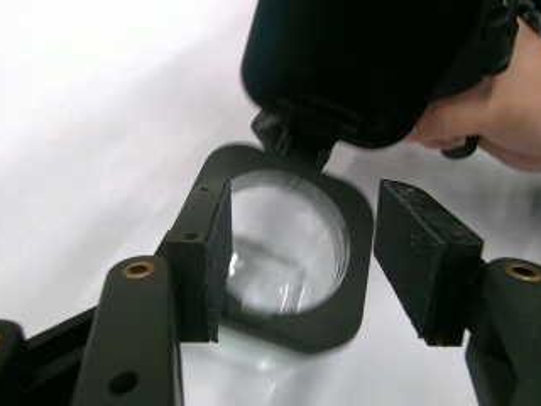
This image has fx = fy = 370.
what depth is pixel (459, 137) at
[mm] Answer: 204 mm.
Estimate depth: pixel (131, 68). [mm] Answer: 274 mm.
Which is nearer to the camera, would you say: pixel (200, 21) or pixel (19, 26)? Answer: Pixel (19, 26).
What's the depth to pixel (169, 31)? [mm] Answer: 305 mm.
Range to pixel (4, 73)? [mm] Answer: 244 mm.
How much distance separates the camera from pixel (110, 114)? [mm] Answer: 247 mm.
